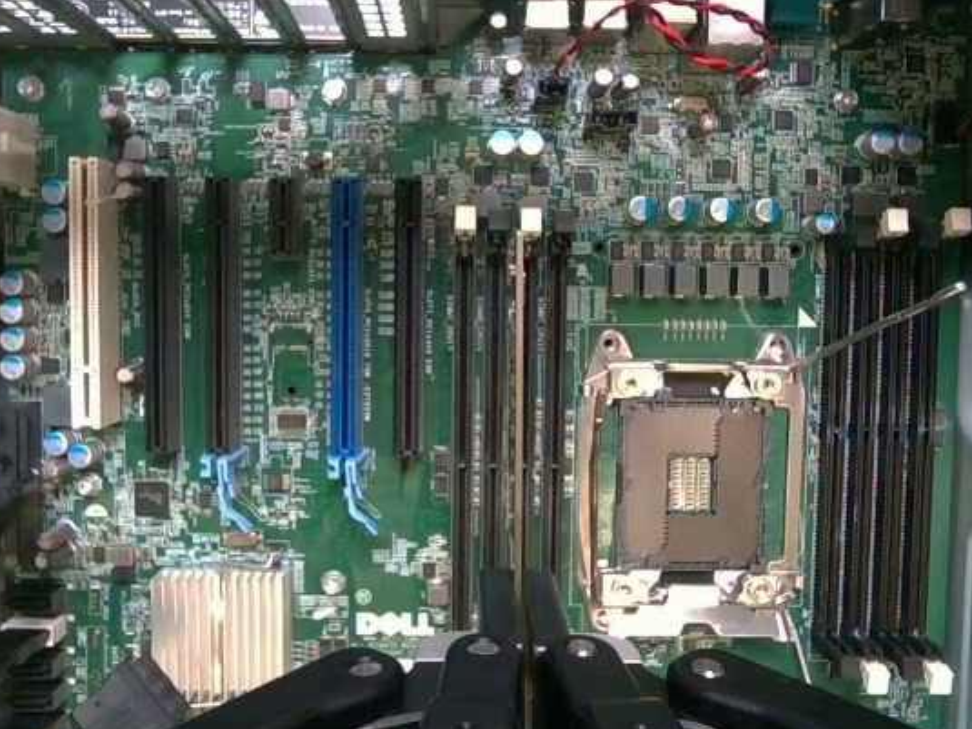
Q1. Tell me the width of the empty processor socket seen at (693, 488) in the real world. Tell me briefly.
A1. Close to 49 mm.

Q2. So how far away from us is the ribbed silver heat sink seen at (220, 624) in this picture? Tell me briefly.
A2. That's 239 mm.

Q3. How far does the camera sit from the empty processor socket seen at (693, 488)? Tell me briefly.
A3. It's roughly 244 mm from the lens.

